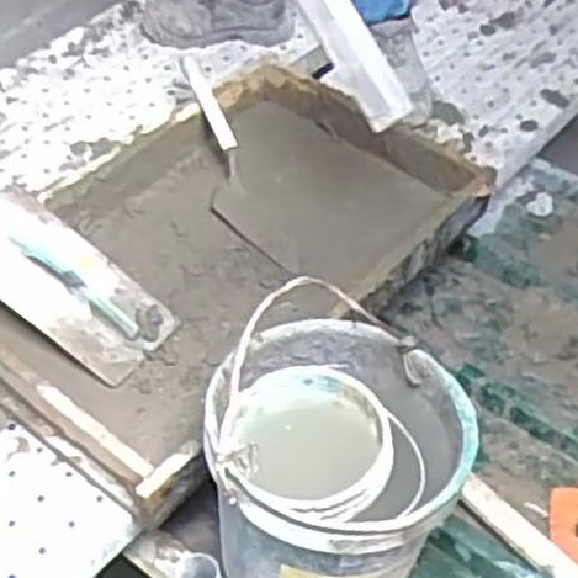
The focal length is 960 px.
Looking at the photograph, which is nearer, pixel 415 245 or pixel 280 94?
pixel 415 245

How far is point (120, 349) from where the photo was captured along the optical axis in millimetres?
1384

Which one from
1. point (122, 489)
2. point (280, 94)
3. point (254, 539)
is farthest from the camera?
point (280, 94)

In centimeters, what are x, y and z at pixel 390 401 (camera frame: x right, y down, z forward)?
(13.4, 15.0, 126.6)

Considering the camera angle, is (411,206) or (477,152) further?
(477,152)

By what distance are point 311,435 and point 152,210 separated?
58.1cm

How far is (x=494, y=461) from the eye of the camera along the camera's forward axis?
1450 mm

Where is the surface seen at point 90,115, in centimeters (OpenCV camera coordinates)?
(-38.3, -33.2, 186.6)

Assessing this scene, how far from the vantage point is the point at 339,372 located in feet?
4.05

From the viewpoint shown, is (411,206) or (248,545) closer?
(248,545)

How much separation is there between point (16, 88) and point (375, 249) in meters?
0.85

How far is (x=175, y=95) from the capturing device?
73.36 inches

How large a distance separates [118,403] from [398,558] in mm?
462

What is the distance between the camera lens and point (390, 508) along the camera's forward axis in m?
1.08

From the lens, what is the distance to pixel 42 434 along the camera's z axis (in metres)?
1.32

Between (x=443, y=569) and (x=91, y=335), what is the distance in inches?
23.81

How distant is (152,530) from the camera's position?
1313 millimetres

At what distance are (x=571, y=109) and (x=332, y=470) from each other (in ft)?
3.37

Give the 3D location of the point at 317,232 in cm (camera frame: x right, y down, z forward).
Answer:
(4.6, -9.1, 157.8)

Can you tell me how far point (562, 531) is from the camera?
4.443 feet

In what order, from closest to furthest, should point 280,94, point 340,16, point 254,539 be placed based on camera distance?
1. point 254,539
2. point 340,16
3. point 280,94

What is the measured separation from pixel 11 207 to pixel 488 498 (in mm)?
836

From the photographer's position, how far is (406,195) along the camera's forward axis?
1634mm
